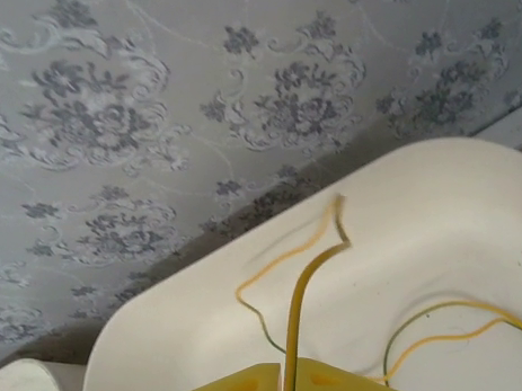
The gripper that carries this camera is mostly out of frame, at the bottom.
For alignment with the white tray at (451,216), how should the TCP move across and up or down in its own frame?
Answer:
right: 86 mm, down: 23 mm
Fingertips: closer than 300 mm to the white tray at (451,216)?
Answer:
yes
